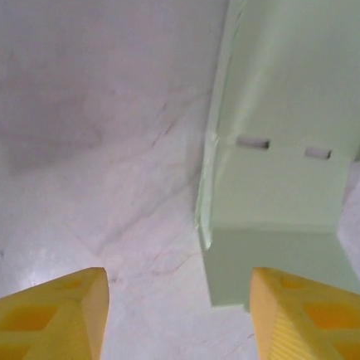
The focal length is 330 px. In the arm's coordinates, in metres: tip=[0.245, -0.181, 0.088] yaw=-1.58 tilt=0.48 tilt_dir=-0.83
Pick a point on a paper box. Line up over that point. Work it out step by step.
Paper box: pixel (289, 128)
Where the gripper would land: (126, 216)
Error right in the image ~ 0.091 m
Error up in the image ~ 0.041 m
Image right, in the arm's axes = (cos(yaw), sin(yaw)) = (cos(-1.58), sin(-1.58)) = (-0.009, -1.000)
Image up, in the arm's axes = (-sin(yaw), cos(yaw)) = (1.000, -0.009)
Move = error right * image right + error up * image up = 0.091 * (-0.009, -1.000) + 0.041 * (1.000, -0.009) = (0.040, -0.091) m
New position = tip + move = (0.245, -0.181) + (0.040, -0.091) = (0.285, -0.272) m
Length of the move = sqrt(0.040**2 + (-0.091)**2) = 0.099 m
Lined up already (within 0.02 m)? 0.099 >= 0.02, so no
